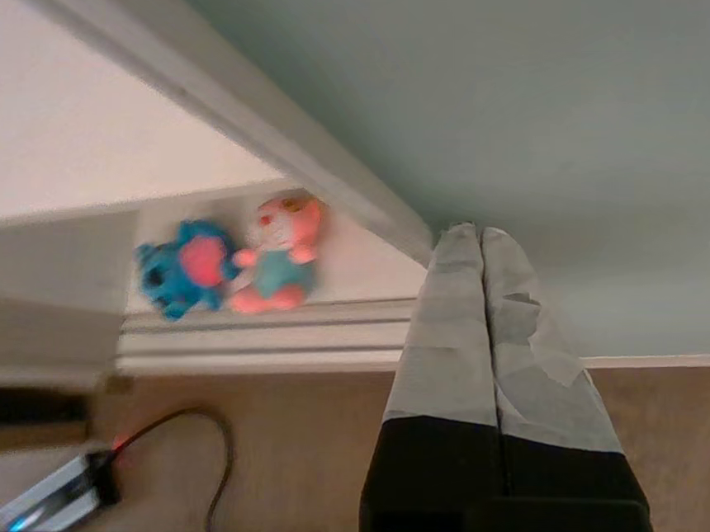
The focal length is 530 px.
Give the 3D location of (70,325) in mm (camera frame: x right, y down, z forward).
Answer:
(-469, 100, 949)

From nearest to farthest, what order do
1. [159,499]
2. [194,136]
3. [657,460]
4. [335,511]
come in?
[194,136] → [657,460] → [335,511] → [159,499]

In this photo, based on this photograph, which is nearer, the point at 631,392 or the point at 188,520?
the point at 631,392

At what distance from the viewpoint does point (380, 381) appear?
897 millimetres

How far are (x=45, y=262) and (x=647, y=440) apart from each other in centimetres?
95.4

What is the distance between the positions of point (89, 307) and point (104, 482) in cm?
34.2

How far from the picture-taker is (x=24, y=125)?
47.0 centimetres

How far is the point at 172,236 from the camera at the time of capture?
1.02m

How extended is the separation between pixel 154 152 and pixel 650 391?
717 millimetres

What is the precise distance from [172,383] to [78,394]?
22.1 cm

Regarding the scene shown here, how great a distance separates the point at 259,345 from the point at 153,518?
39.2cm

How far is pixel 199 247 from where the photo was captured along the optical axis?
905 mm

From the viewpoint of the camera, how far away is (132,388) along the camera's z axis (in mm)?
1095

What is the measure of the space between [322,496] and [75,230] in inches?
23.67

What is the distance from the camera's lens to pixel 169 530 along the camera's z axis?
38.89 inches

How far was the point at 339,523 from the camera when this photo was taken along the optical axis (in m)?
0.86

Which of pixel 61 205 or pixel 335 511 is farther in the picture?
pixel 335 511

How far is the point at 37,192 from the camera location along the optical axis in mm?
441

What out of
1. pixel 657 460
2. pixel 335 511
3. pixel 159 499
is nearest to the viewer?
pixel 657 460

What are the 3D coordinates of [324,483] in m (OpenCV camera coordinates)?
(-0.047, 0.364, 0.892)

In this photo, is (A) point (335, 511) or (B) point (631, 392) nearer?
(B) point (631, 392)

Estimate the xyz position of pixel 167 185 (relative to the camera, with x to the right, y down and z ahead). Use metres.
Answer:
(-0.129, -0.056, 0.389)

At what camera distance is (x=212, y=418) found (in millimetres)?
1007
